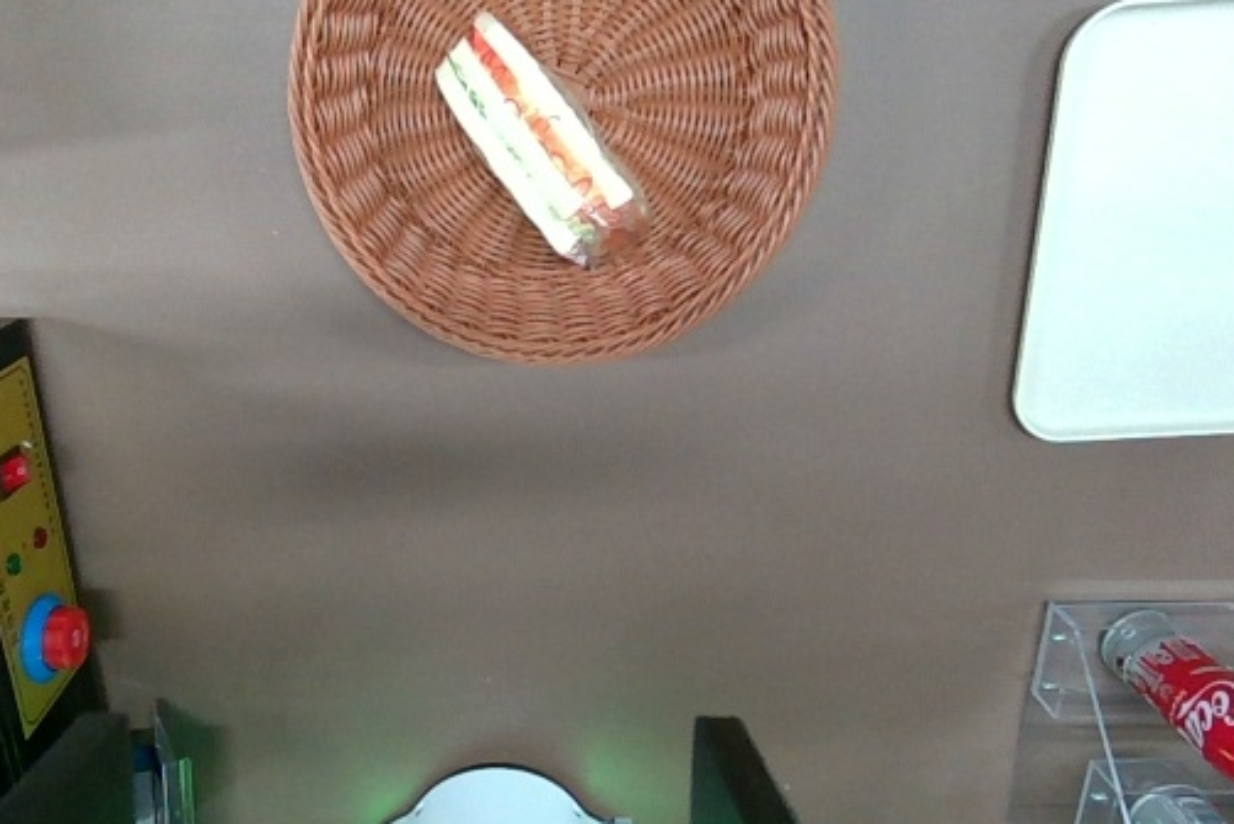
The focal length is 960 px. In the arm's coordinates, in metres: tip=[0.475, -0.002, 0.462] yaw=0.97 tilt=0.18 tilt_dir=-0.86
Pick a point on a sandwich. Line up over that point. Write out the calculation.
Sandwich: pixel (534, 129)
Spot straight below the gripper: (500, 267)
Error right in the image ≈ 0.020 m
Error up in the image ≈ 0.084 m
Image right, in the arm's axes = (cos(yaw), sin(yaw)) = (cos(0.97), sin(0.97)) = (0.565, 0.825)
Image up, in the arm's axes = (-sin(yaw), cos(yaw)) = (-0.825, 0.565)
Move = error right · image right + error up · image up = 0.020 · (0.565, 0.825) + 0.084 · (-0.825, 0.565) = (-0.058, 0.064) m
New position = tip + move = (0.475, -0.002) + (-0.058, 0.064) = (0.417, 0.062) m
Distance to move = √((-0.058)² + 0.064²) = 0.086 m
Lined up before moving (within 0.02 m)? 0.086 ≥ 0.02, so no
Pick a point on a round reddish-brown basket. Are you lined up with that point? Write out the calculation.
Round reddish-brown basket: pixel (411, 242)
Spot straight below the gripper: (500, 267)
Error right in the image ≈ -0.054 m
Error up in the image ≈ 0.017 m
Image right, in the arm's axes = (cos(yaw), sin(yaw)) = (cos(0.97), sin(0.97)) = (0.565, 0.825)
Image up, in the arm's axes = (-sin(yaw), cos(yaw)) = (-0.825, 0.565)
Move = error right · image right + error up · image up = -0.054 · (0.565, 0.825) + 0.017 · (-0.825, 0.565) = (-0.045, -0.035) m
New position = tip + move = (0.475, -0.002) + (-0.045, -0.035) = (0.430, -0.037) m
Distance to move = √((-0.045)² + (-0.035)²) = 0.057 m
Lined up (within 0.02 m)? 0.057 ≥ 0.02, so no
